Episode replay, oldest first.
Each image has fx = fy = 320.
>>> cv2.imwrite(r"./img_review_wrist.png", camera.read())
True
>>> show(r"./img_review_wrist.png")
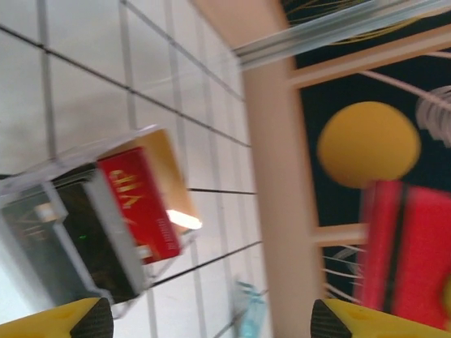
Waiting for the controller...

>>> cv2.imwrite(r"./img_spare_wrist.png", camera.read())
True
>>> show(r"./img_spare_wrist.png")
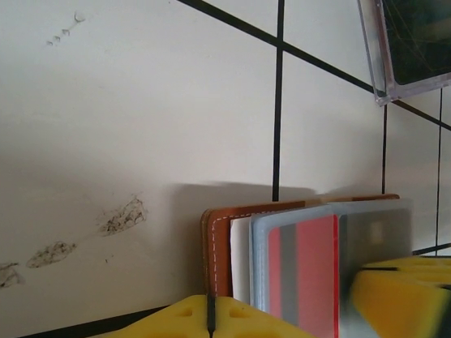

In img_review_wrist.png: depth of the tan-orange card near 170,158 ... 25.1 centimetres
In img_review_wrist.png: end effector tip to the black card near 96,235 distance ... 12.0 centimetres
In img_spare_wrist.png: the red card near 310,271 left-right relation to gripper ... right
